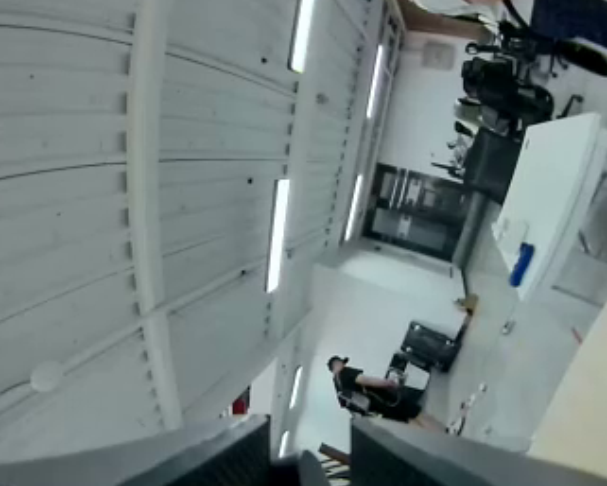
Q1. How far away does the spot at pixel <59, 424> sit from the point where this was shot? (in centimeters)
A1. 142.5 cm

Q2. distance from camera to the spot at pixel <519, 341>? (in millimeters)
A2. 2090 mm

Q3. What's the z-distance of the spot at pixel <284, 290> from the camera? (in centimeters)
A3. 418.2 cm

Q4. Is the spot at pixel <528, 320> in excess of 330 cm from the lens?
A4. no

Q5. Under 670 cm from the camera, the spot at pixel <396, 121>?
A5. yes

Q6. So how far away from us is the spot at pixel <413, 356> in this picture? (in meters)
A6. 4.391 m

